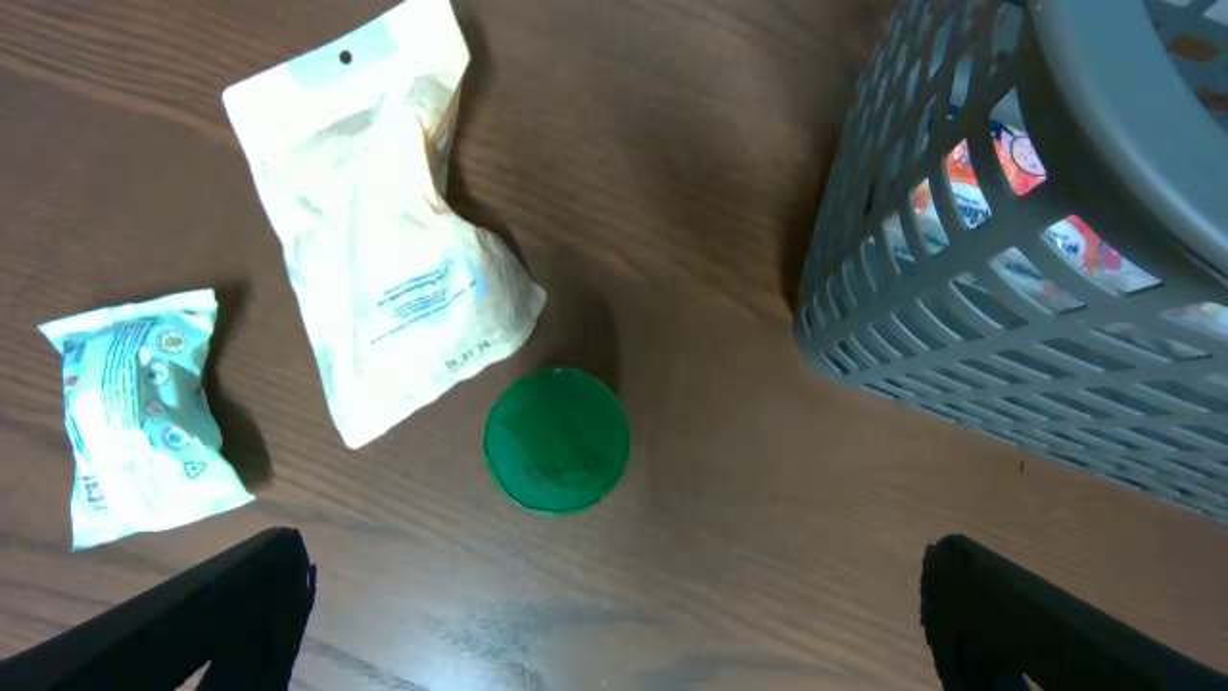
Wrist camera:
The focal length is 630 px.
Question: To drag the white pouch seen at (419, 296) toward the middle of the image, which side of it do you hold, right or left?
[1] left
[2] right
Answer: 2

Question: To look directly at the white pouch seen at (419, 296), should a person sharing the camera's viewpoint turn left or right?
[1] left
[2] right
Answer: 1

